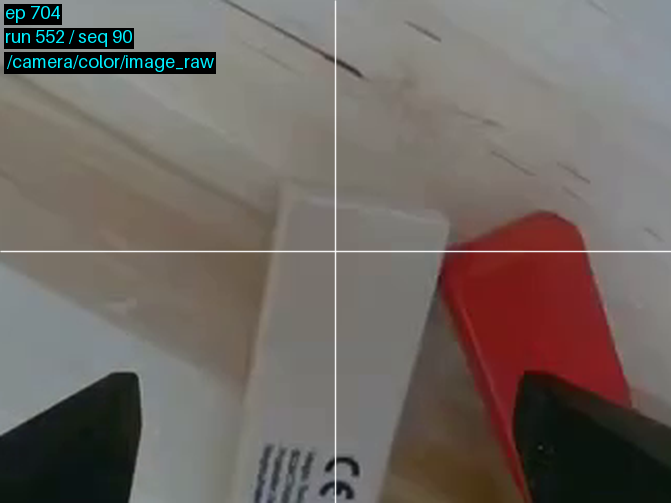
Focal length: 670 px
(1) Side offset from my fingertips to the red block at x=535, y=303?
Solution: Should be 0.04 metres to the right.
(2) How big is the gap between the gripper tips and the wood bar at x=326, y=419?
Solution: I estimate 0.02 metres.
